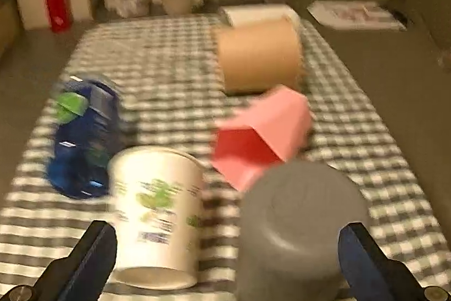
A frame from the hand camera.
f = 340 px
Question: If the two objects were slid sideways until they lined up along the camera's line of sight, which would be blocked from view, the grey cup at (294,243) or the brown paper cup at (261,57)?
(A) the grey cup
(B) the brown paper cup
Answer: B

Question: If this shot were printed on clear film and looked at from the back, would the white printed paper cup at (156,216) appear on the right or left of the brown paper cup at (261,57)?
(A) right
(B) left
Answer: A

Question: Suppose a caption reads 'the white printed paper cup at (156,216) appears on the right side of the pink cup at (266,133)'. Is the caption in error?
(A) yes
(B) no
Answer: A

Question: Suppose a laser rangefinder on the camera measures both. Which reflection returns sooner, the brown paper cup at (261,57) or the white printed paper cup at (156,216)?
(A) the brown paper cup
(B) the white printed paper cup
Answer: B

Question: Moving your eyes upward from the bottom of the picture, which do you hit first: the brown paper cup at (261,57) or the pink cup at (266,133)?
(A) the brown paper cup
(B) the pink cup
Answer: B

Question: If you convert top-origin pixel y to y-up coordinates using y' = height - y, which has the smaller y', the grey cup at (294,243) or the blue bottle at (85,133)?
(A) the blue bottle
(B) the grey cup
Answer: B

